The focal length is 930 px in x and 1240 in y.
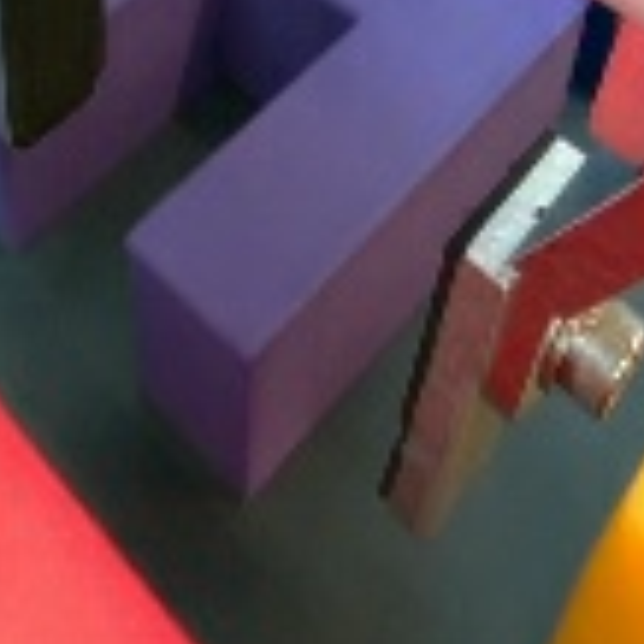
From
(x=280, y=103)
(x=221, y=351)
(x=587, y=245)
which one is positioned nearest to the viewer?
(x=587, y=245)

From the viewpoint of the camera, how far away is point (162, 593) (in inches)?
6.15

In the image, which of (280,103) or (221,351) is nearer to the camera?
(221,351)

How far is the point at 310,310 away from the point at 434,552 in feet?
0.130

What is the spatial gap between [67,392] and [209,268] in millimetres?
41

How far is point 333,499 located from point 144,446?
36 mm

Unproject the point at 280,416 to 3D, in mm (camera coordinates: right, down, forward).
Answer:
(-8, 13, 163)

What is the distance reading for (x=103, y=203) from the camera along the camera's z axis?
205 millimetres

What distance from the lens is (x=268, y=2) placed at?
0.209m

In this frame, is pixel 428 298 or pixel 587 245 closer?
pixel 587 245

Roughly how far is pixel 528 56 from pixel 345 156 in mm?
42

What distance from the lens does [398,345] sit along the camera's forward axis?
0.623 feet

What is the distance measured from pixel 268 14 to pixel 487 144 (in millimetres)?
55

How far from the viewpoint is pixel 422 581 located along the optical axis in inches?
6.39

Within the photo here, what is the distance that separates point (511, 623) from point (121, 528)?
0.223 feet

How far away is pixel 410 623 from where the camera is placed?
0.519 ft

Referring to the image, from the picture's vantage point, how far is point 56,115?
0.514ft

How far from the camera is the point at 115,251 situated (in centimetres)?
19.7

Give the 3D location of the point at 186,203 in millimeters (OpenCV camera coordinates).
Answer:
(-24, -15, 163)

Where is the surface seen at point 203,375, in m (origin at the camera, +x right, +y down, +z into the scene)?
(-0.020, 0.007, 0.158)

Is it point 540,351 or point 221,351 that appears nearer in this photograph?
point 540,351

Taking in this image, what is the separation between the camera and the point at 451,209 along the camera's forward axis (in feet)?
0.619

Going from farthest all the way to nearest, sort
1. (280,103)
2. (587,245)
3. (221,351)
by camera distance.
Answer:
(280,103), (221,351), (587,245)
